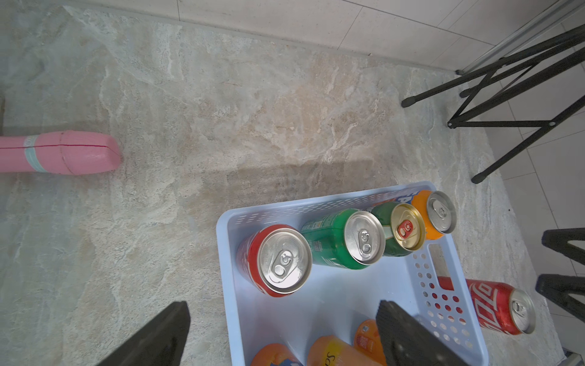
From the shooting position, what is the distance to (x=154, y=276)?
24.2cm

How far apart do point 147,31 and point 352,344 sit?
1.745 feet

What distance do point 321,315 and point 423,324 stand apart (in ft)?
0.647

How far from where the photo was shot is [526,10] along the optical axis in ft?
1.499

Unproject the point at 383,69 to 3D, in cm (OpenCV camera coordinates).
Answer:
(22.8, -26.2, 46.7)

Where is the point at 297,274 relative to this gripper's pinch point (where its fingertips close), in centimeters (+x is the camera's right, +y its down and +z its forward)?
(1.2, 2.0, 9.0)

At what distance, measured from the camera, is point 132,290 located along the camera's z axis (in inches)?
9.12

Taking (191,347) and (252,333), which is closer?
(191,347)

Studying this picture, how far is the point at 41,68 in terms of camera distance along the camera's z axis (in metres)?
0.252

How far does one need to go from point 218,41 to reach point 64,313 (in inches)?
15.44

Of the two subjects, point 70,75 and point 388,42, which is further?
point 388,42

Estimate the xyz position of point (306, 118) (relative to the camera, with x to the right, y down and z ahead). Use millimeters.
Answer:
(39, -122, 365)

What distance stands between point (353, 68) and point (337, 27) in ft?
0.259

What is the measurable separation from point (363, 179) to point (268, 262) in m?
0.268

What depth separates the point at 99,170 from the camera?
0.226m

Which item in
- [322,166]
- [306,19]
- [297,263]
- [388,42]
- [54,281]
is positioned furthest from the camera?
[388,42]

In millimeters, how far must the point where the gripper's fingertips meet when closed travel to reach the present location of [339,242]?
131

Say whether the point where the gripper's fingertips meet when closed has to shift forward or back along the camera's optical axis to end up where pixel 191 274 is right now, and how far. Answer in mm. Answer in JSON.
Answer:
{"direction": "forward", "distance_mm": 159}

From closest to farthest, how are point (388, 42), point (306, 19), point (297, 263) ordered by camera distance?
1. point (297, 263)
2. point (306, 19)
3. point (388, 42)

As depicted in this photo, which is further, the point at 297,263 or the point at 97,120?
the point at 97,120

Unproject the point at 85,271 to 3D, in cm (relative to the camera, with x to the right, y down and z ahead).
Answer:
(-21.7, 8.0, 22.2)

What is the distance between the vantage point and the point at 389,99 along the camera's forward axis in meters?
0.452

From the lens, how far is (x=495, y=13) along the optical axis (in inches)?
17.71

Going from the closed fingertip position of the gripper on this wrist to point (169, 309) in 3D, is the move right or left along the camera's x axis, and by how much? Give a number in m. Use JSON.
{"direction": "left", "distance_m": 0.051}

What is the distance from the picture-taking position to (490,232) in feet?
1.553

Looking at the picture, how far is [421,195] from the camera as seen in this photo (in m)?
0.266

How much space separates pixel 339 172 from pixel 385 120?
17.6cm
